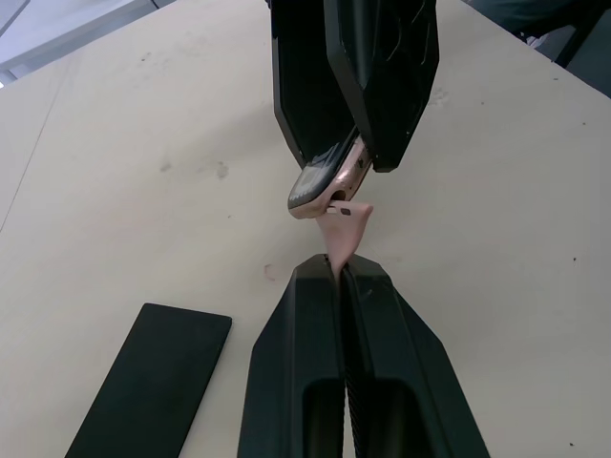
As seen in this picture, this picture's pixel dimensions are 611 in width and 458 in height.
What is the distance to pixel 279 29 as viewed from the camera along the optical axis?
11.9 cm

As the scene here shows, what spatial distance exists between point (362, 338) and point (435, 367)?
13 millimetres

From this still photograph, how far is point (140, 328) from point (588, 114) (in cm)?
26.0

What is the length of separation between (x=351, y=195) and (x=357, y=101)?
2.3cm

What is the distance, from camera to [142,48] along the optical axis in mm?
467

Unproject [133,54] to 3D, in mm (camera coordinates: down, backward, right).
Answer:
(-217, -461, -209)

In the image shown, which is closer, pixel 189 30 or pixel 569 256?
pixel 569 256

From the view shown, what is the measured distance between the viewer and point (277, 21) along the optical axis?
120 mm

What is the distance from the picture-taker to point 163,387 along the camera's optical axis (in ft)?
0.562

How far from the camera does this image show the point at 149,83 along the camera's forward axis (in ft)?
1.295

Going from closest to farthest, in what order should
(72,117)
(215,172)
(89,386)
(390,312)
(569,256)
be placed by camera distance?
(390,312), (569,256), (89,386), (215,172), (72,117)

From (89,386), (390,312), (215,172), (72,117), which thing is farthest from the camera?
(72,117)

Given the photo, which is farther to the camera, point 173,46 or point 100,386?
point 173,46

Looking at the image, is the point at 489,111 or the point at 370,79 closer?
the point at 370,79

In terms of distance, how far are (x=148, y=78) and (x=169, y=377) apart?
342 millimetres

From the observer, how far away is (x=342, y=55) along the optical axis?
3.27 inches

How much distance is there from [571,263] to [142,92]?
395 millimetres

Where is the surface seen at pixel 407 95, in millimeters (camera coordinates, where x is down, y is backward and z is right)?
(-33, -93, 26)

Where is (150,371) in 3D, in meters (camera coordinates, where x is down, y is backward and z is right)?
(0.068, -0.178, -0.072)

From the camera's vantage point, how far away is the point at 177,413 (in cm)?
16.3

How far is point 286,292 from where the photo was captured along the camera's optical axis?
7.6 cm

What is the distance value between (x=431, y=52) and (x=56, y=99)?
0.506m

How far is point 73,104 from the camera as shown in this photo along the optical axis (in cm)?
43.1
